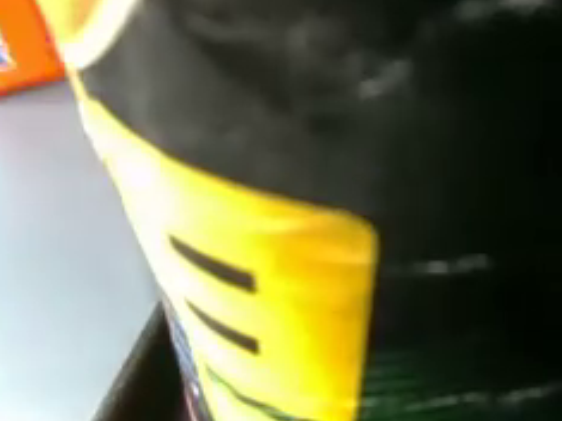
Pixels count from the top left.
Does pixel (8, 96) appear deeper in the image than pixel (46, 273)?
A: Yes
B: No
A
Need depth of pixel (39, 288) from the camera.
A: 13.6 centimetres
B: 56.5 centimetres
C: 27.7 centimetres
C
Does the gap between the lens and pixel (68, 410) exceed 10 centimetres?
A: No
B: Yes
B
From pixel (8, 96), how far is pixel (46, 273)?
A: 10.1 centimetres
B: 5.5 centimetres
A
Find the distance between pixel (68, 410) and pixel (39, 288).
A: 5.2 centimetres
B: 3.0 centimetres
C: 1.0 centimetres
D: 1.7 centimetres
A
